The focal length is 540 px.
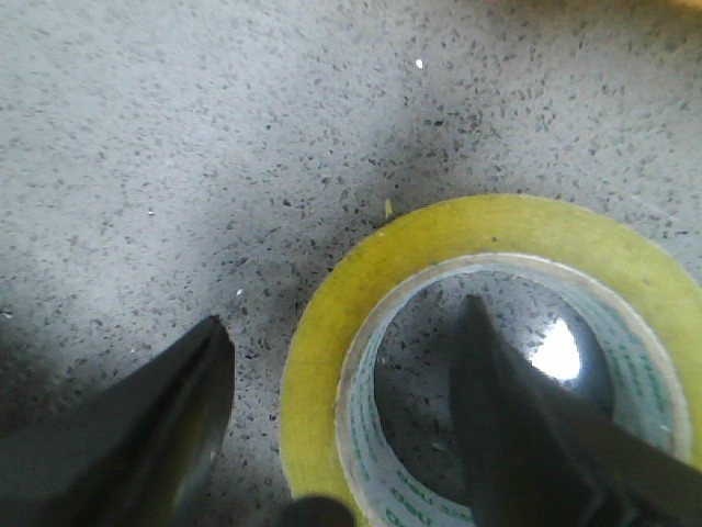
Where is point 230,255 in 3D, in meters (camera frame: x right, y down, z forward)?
(-0.044, 0.006, 0.197)

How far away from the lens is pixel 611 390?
168 millimetres

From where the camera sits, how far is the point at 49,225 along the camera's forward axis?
212mm

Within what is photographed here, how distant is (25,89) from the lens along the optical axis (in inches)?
8.72

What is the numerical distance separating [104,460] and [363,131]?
0.482 feet

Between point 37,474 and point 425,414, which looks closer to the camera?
point 37,474

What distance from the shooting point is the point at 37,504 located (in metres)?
0.057

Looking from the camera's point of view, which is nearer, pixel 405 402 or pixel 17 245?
pixel 405 402

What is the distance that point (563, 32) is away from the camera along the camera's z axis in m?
0.184

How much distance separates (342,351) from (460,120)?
9.5 centimetres

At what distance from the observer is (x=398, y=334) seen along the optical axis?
18.3 centimetres

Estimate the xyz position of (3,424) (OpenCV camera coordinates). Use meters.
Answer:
(-0.131, 0.070, 0.204)

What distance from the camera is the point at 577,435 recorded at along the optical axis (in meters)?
0.075

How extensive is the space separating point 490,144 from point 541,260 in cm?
6.5

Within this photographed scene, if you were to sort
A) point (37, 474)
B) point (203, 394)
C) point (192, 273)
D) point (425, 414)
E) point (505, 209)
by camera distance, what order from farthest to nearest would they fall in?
point (192, 273) > point (425, 414) > point (505, 209) > point (203, 394) > point (37, 474)

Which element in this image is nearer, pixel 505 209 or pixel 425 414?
pixel 505 209

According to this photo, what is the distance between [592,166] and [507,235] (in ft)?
0.210

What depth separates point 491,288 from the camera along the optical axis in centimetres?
17.9

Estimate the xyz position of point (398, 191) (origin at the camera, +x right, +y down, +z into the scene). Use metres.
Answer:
(0.016, -0.017, 0.188)

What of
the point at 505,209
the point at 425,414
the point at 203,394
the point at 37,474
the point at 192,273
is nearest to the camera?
the point at 37,474

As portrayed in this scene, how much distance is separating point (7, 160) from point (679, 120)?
9.78 inches

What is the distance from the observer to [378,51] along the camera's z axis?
19.5 cm
